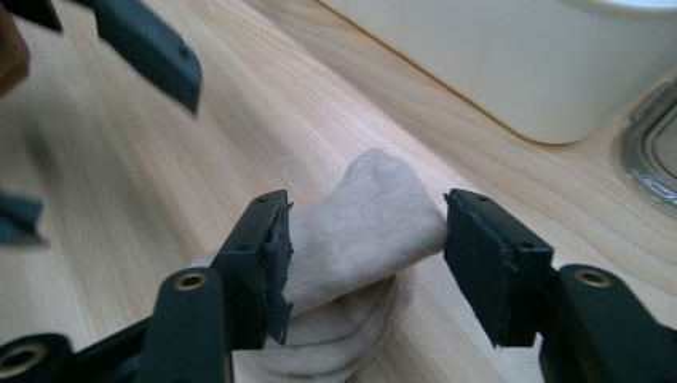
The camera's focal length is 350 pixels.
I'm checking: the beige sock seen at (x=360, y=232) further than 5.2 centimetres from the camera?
Yes
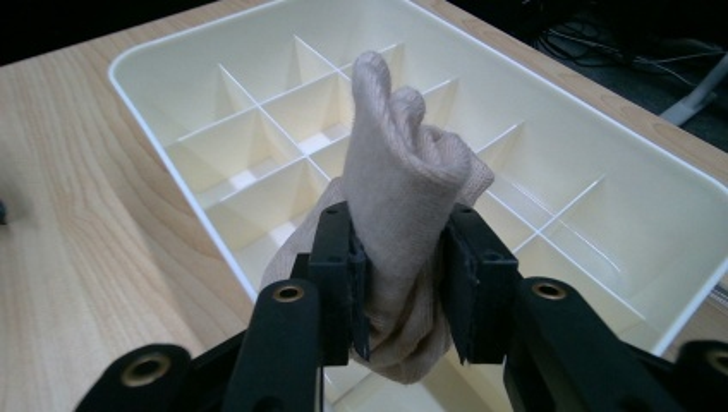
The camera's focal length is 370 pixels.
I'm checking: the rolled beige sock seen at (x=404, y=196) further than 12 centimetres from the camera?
No
